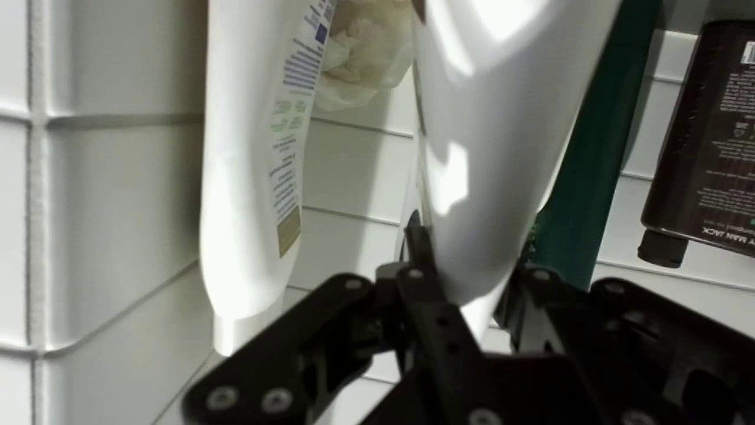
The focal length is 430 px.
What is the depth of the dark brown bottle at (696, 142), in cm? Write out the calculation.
Actual size ~ 12.8 cm
Edge pixels: (696, 42), (696, 241)
Size in the image = 241 - 42 = 199 px
Distance = focal length * actual size / size in the image = 430 * 12.8 / 199 = 27.7 cm
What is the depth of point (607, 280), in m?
0.126
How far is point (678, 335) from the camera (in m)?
0.103
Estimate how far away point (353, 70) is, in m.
0.274
